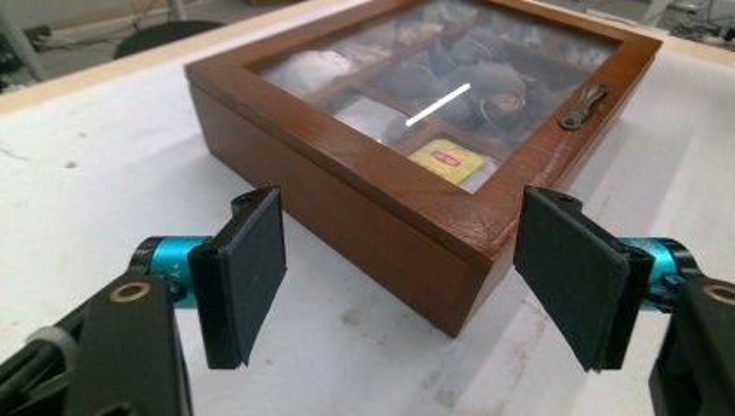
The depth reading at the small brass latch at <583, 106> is 196 millimeters.
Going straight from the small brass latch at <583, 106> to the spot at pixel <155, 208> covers 241 millimeters.
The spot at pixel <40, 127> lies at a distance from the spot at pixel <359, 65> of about 230 millimeters.
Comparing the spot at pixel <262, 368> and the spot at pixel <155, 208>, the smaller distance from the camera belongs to the spot at pixel <262, 368>.
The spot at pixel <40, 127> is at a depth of 263 millimeters.
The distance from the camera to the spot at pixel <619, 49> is 251 millimeters.
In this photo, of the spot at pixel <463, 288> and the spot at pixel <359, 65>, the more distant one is the spot at pixel <359, 65>.
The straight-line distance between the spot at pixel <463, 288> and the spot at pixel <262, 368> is 88 millimeters.
